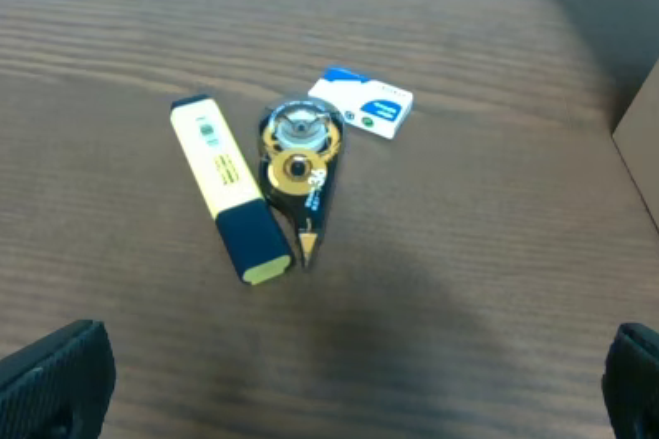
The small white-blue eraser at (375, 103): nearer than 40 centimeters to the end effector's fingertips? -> Yes
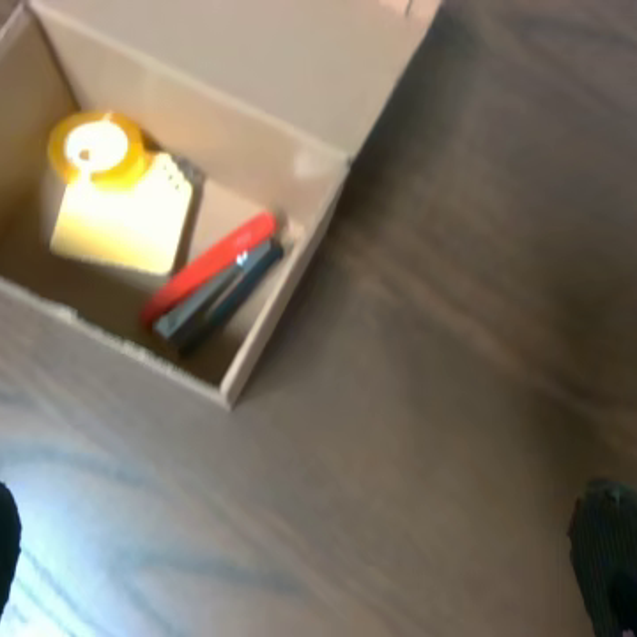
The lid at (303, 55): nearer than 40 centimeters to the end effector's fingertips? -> Yes
